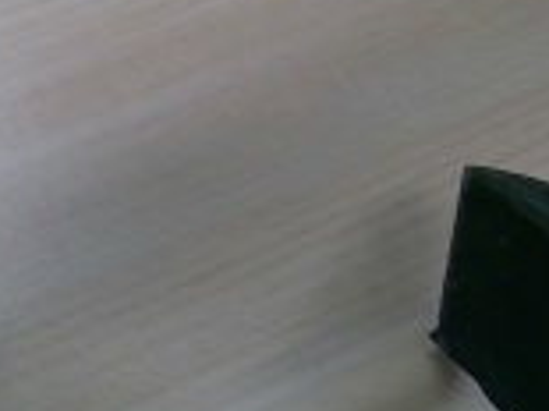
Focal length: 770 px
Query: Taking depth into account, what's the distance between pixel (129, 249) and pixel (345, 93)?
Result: Roughly 4.5 centimetres in a straight line.
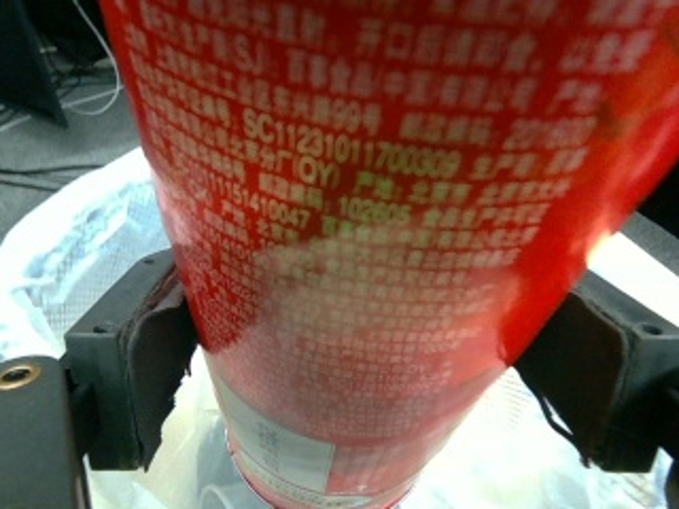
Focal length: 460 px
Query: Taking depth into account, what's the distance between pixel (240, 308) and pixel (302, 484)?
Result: Roughly 5.2 centimetres in a straight line.
